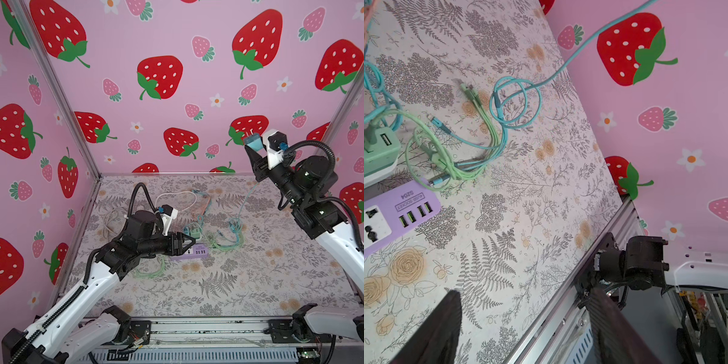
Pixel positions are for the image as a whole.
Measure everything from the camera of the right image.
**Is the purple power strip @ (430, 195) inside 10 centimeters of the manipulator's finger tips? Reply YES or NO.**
NO

